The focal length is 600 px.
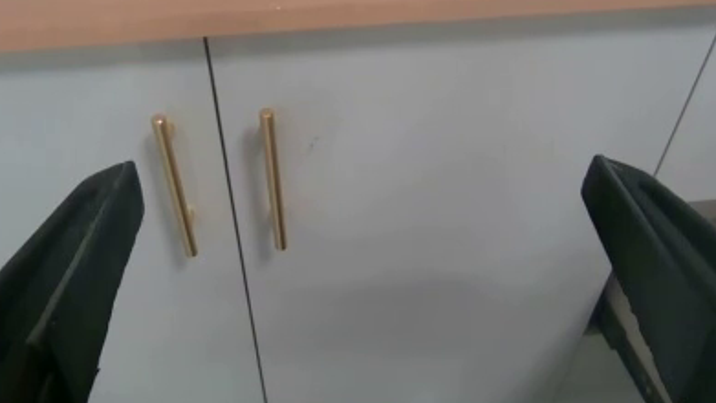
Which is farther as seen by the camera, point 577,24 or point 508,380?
point 508,380

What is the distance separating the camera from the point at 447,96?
0.473 metres

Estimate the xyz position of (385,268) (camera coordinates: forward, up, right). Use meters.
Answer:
(0.604, -0.067, 0.027)

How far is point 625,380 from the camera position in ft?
2.825

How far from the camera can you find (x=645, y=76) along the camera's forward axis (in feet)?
1.636

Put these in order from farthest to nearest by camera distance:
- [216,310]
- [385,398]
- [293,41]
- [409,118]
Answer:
[385,398] → [216,310] → [409,118] → [293,41]

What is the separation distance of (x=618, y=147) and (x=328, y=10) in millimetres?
310

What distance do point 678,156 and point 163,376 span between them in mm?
580

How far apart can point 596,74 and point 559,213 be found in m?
0.158

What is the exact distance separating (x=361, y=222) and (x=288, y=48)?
19.4 centimetres

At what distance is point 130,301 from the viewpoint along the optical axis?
1.858ft

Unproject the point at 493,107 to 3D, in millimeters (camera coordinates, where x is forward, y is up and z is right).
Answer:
(489, 76, 108)

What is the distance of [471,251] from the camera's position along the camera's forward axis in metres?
0.611

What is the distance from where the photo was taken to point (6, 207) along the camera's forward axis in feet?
1.510

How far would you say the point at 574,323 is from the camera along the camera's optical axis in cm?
74.2

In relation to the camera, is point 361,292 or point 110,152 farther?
point 361,292

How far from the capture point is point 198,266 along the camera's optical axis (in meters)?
0.551

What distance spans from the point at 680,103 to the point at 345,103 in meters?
0.296

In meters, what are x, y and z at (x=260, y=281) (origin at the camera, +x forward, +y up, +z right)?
(0.584, -0.078, -0.096)

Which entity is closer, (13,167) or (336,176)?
(13,167)

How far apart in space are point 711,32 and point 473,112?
0.195m

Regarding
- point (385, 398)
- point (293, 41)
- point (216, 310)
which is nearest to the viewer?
point (293, 41)

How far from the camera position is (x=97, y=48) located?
0.387 m
